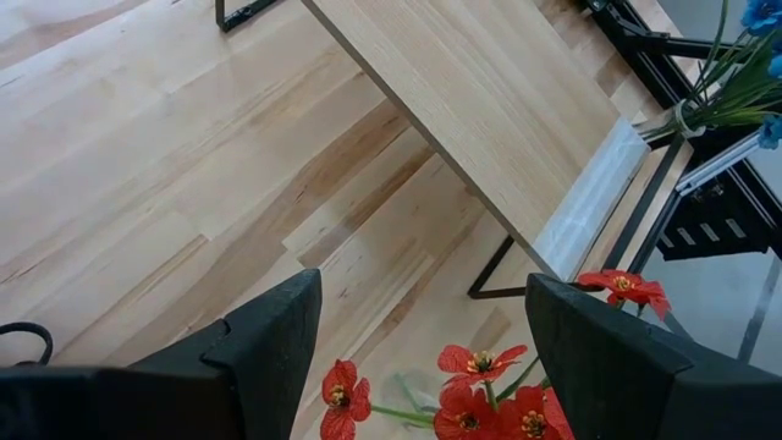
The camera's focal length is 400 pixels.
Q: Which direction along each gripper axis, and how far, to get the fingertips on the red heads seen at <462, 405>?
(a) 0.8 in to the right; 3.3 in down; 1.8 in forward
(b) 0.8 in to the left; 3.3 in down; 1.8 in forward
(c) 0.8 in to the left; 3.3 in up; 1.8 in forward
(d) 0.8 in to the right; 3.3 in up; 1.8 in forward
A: a
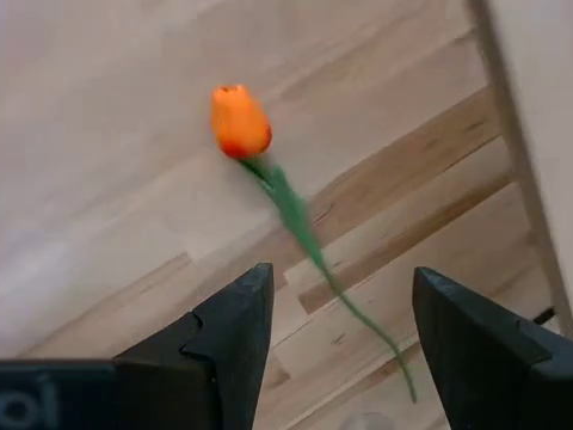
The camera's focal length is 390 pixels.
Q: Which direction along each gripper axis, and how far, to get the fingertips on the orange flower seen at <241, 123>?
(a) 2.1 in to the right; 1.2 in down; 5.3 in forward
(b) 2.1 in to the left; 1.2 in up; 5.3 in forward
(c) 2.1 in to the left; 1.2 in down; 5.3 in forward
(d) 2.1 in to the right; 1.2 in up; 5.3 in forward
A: b
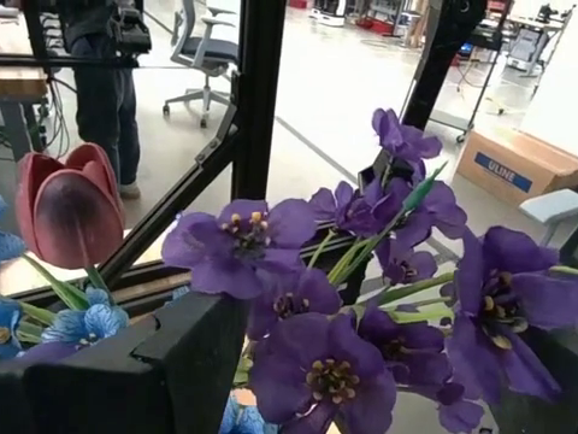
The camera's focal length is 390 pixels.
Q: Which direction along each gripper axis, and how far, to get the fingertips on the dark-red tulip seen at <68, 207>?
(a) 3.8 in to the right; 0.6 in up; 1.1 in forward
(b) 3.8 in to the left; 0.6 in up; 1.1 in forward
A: b
